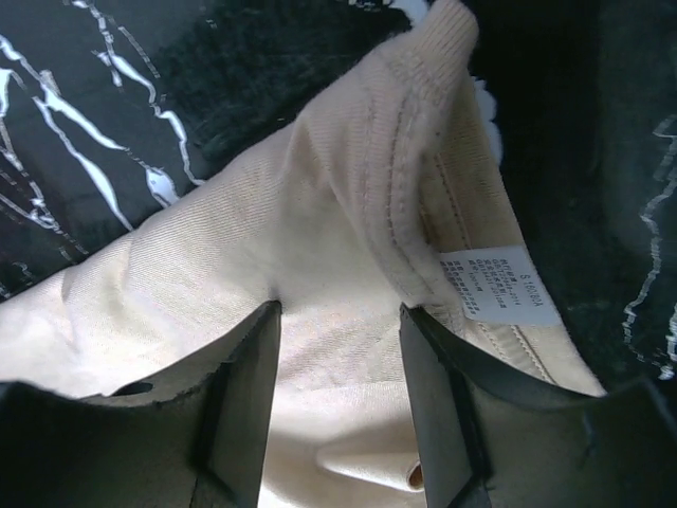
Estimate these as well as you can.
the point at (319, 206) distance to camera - 0.118 m
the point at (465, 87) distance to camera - 0.094 m
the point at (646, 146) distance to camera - 0.095 m
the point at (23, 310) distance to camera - 0.210 m
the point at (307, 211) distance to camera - 0.119 m
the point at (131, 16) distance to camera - 0.112 m
